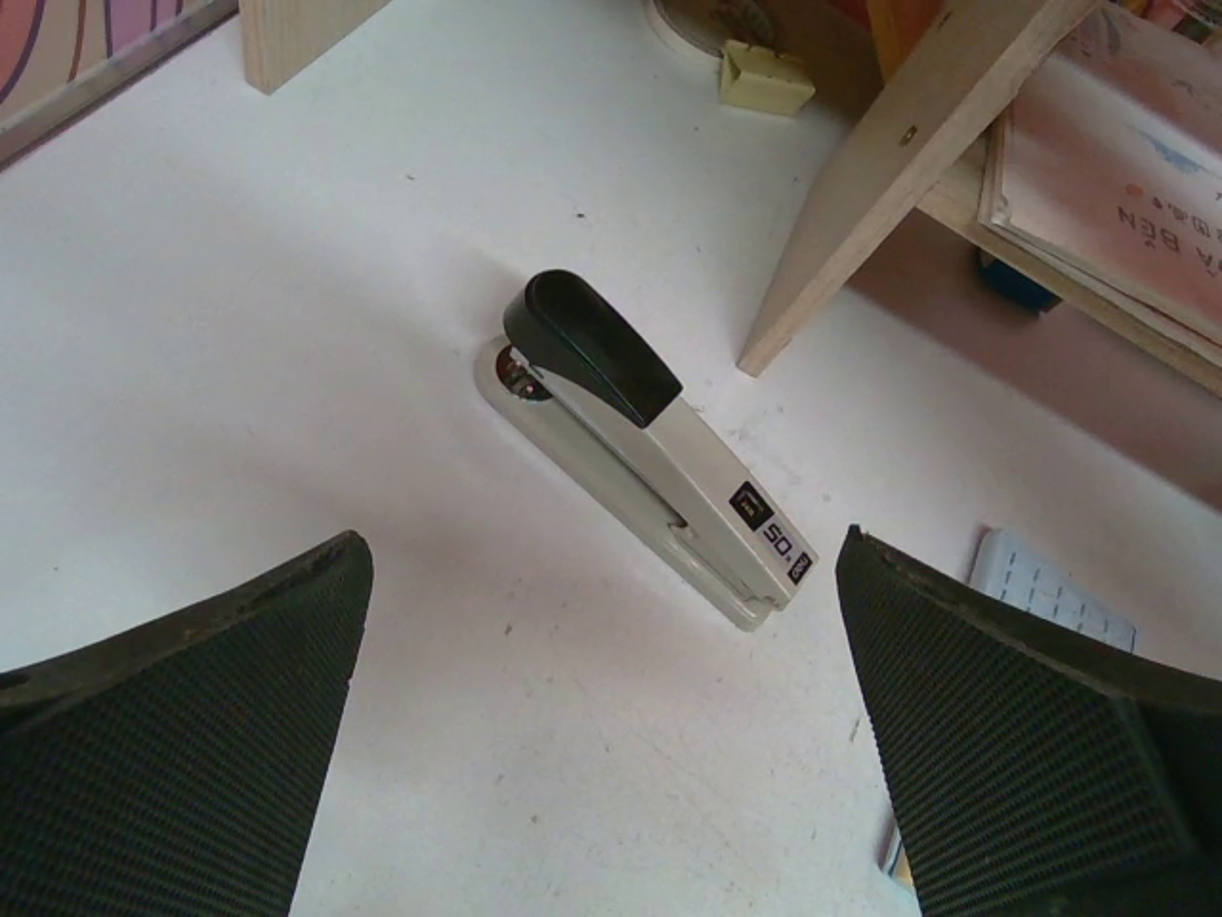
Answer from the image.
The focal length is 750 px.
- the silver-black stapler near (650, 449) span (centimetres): 14
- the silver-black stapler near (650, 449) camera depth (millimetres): 259
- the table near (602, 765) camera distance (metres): 0.25
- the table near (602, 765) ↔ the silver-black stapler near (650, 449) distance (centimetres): 11
